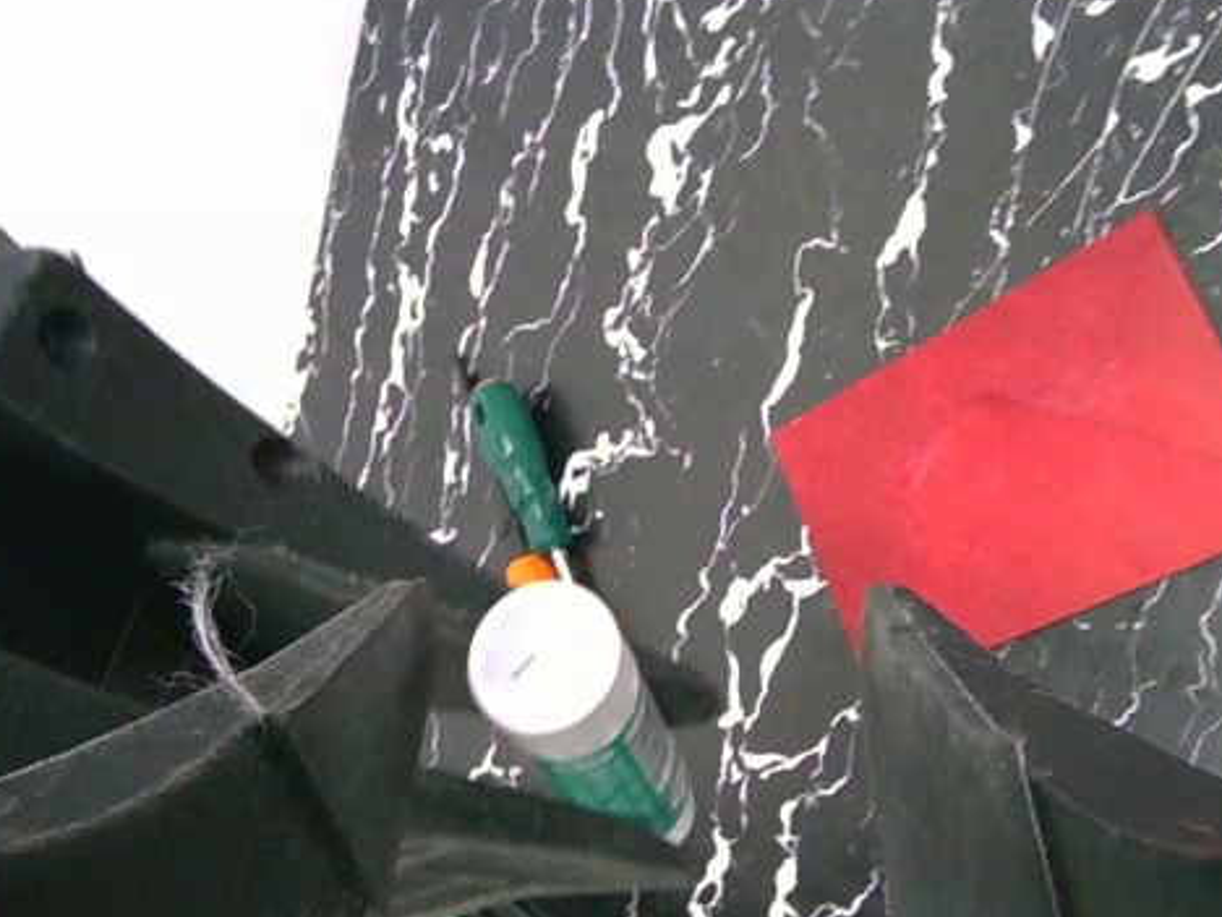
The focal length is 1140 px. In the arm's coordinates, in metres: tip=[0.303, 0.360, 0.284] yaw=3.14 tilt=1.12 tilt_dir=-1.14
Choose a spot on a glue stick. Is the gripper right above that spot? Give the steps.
Glue stick: at (554, 683)
Going straight down, the gripper lands at: (639, 607)
Offset right in the image: about -0.002 m
Offset up in the image: about -0.009 m
Image right, in the arm's axes = (cos(yaw), sin(yaw)) = (cos(3.14), sin(3.14)) = (-1.000, 0.002)
Image up, in the arm's axes = (-sin(yaw), cos(yaw)) = (-0.002, -1.000)
Move = offset right * image right + offset up * image up = -0.002 * (-1.000, 0.002) + (-0.009) * (-0.002, -1.000) = (0.002, 0.009) m
Goal = tip + move = (0.303, 0.360) + (0.002, 0.009) = (0.305, 0.369) m
Length of the move = sqrt(0.002^2 + 0.009^2) = 0.009 m
Lined up (within 0.02 m)? 0.009 < 0.02, so yes
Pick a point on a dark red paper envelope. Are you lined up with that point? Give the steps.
Dark red paper envelope: at (1040, 463)
Going straight down, the gripper lands at: (639, 607)
Offset right in the image: about -0.056 m, after correcting for the viewing angle (in raw pixels, the point is right of the landing spot)
Offset up in the image: about 0.039 m
Image right, in the arm's axes = (cos(yaw), sin(yaw)) = (cos(3.14), sin(3.14)) = (-1.000, 0.002)
Image up, in the arm's axes = (-sin(yaw), cos(yaw)) = (-0.002, -1.000)
Move = offset right * image right + offset up * image up = -0.056 * (-1.000, 0.002) + 0.039 * (-0.002, -1.000) = (0.056, -0.039) m
Goal = tip + move = (0.303, 0.360) + (0.056, -0.039) = (0.359, 0.321) m
Length of the move = sqrt(0.056^2 + (-0.039)^2) = 0.068 m
Lined up (within 0.02 m)? 0.068 >= 0.02, so no
